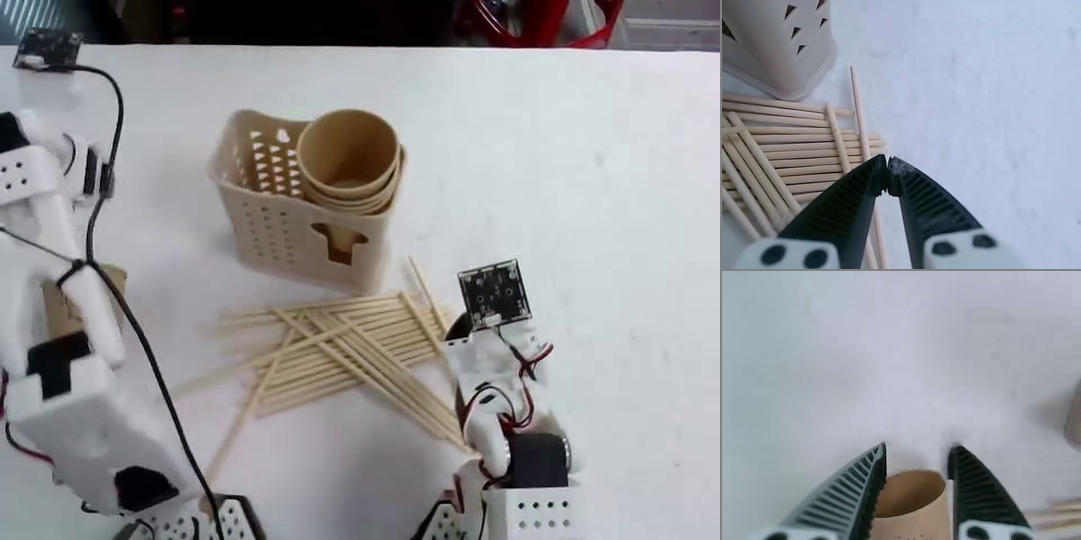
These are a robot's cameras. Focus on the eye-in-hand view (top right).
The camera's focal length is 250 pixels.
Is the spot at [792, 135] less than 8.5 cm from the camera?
no
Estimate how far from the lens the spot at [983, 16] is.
29.2 cm
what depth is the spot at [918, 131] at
21.8 cm
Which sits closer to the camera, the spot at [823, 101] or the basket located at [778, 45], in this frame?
the basket located at [778, 45]
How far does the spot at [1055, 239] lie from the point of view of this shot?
20.6 cm
